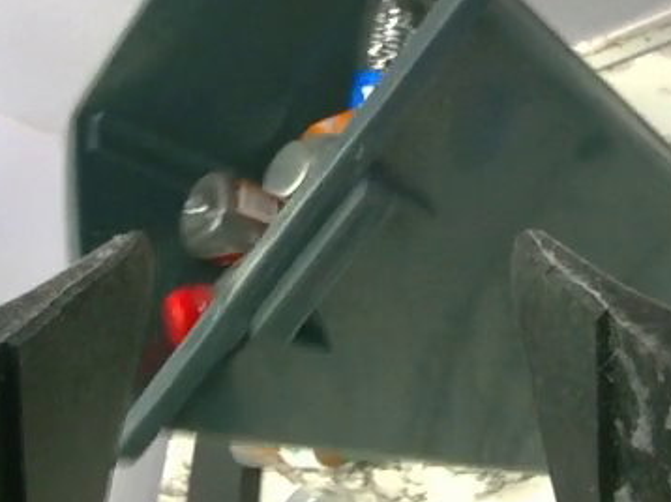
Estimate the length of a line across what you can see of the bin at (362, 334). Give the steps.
Actual span ≈ 40.7 cm
Edge pixels: (146, 0), (537, 467)
Span in the image = √((537 - 146)² + (467 - 0)²) = 609 px
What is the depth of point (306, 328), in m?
0.29
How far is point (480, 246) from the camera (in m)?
0.32
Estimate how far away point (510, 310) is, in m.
0.35
